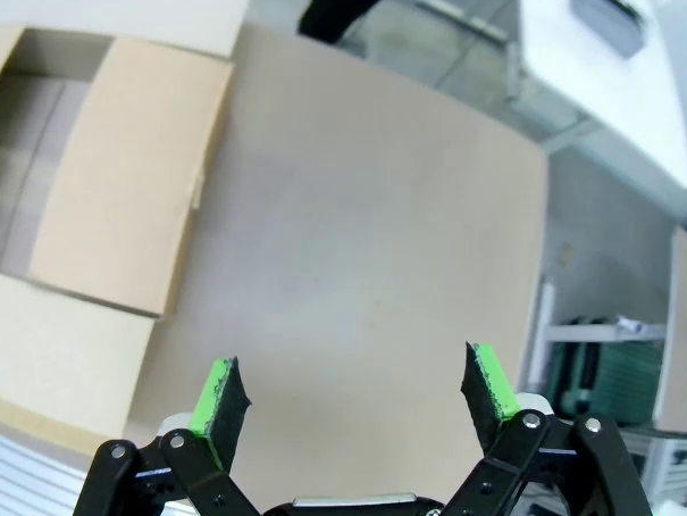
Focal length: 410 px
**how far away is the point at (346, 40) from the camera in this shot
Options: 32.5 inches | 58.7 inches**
58.7 inches

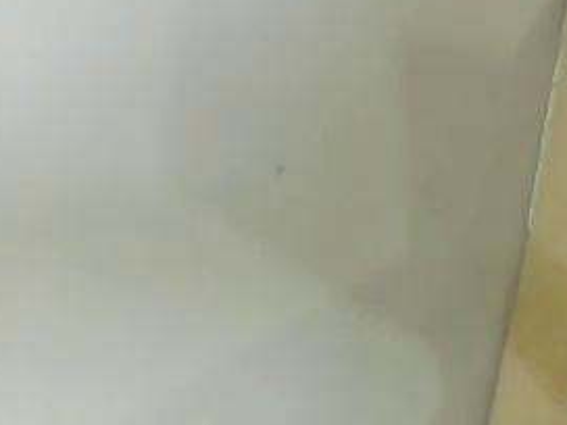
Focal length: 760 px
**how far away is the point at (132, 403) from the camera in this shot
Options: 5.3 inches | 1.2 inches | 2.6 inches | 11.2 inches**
11.2 inches

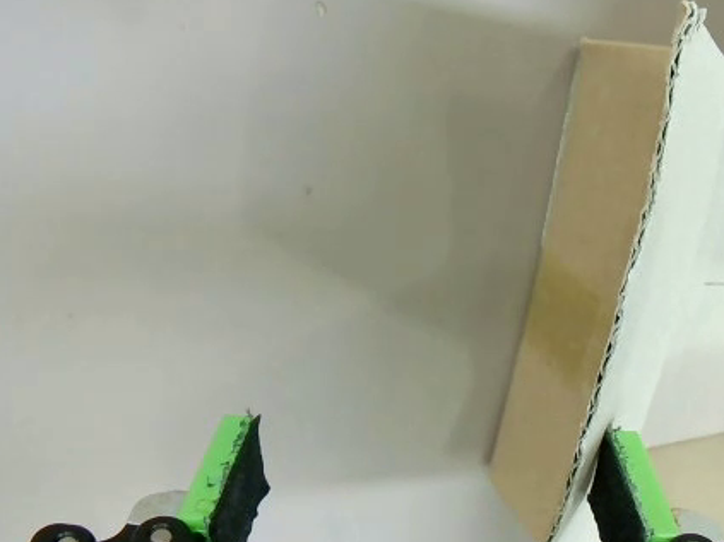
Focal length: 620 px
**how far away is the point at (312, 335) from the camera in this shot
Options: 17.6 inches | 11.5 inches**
11.5 inches

